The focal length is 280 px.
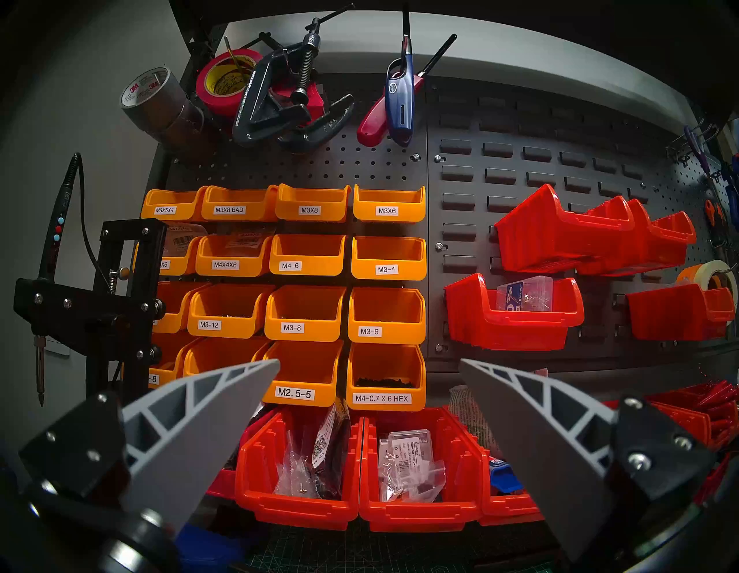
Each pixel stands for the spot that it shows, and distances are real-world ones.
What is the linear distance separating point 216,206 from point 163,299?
0.487 feet

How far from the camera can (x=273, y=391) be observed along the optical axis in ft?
1.044

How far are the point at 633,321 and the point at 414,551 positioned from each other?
46.5 centimetres

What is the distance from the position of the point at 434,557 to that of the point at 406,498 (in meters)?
0.096

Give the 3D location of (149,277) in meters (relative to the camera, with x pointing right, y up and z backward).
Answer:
(-0.243, 0.011, -0.285)

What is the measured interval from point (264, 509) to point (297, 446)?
110 mm

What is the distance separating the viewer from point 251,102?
1.036 feet

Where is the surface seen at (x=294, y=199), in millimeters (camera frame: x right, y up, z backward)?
(-100, 119, -373)

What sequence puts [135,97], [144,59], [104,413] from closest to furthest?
[104,413] → [135,97] → [144,59]

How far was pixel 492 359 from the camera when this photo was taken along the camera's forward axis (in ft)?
1.317

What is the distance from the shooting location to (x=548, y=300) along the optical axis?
10.96 inches

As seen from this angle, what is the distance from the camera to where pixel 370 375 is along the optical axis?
0.379 metres

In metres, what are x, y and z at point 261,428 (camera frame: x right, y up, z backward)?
(-0.106, -0.141, -0.267)

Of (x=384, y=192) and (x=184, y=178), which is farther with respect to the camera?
(x=184, y=178)

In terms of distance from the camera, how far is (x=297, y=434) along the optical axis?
0.329m

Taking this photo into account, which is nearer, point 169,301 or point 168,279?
point 169,301

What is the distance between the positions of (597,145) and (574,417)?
621mm

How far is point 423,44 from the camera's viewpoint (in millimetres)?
589

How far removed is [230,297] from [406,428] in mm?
289

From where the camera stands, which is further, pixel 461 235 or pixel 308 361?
pixel 461 235

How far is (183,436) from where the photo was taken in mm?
63

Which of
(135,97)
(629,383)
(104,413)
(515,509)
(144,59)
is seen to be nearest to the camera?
(104,413)

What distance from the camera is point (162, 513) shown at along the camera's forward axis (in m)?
0.054
